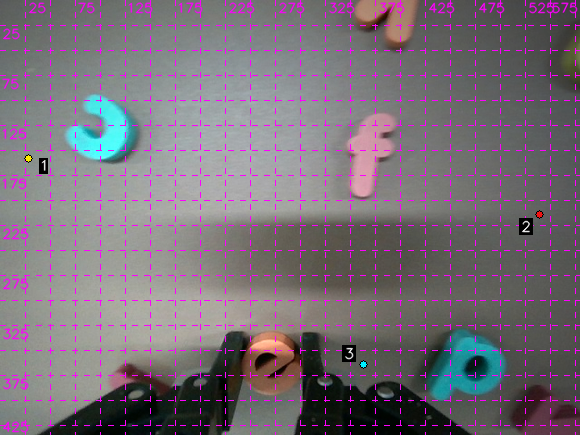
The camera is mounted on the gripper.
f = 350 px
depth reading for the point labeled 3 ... 15.7 centimetres.
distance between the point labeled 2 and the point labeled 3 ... 9.9 centimetres.
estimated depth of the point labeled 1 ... 14.8 centimetres.
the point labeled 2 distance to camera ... 14.6 centimetres.
